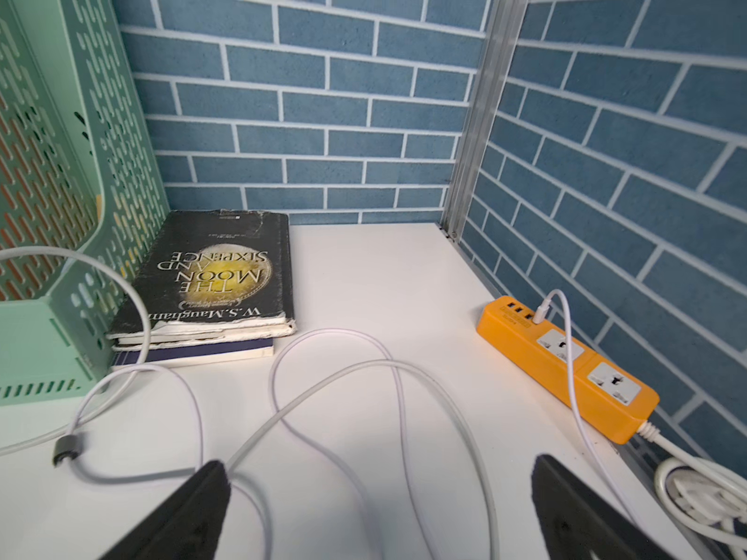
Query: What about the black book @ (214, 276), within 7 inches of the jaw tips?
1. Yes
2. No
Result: 2
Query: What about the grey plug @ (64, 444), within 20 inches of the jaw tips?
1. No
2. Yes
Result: 2
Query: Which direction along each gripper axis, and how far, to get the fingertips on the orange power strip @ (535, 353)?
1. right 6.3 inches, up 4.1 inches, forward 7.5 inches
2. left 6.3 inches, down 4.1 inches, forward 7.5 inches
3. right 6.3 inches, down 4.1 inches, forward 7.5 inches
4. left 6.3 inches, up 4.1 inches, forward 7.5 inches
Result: 3
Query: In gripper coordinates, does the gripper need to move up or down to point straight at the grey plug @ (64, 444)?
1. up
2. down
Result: 2
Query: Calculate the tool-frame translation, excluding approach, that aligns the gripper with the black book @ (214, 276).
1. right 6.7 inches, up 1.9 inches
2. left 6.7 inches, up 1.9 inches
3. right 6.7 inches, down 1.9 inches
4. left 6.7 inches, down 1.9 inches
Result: 4
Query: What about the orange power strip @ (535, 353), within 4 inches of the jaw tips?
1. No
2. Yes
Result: 1
